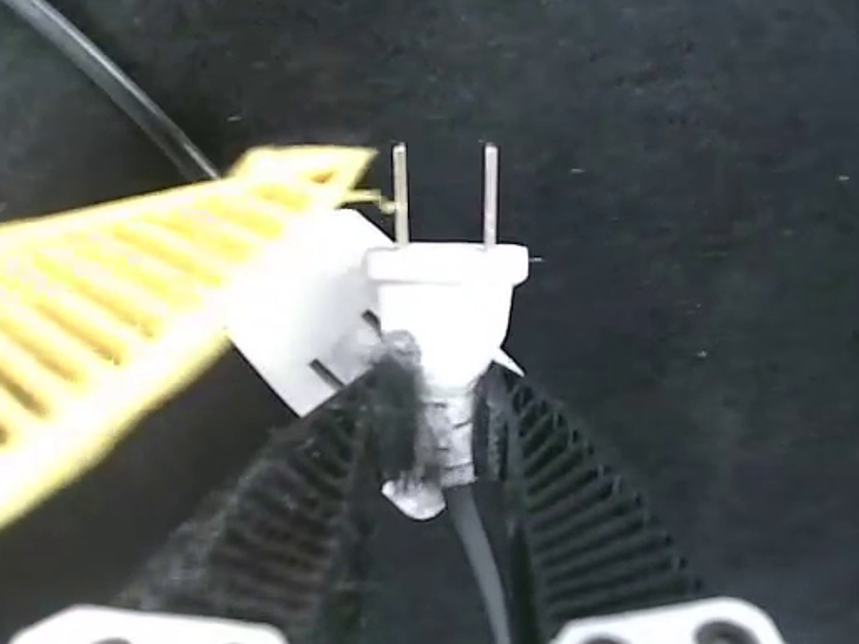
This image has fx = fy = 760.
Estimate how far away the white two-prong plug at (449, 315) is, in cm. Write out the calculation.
True span ≈ 2.0 cm
Edge pixels: (378, 315), (508, 315)
Span in pixels = 508 - 378 = 130 px
Depth = focal length × true span / span in pixels = 760 × 2.0 / 130 = 11.7 cm
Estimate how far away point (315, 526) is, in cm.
9.0
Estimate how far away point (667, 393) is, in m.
0.135
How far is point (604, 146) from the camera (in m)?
0.122
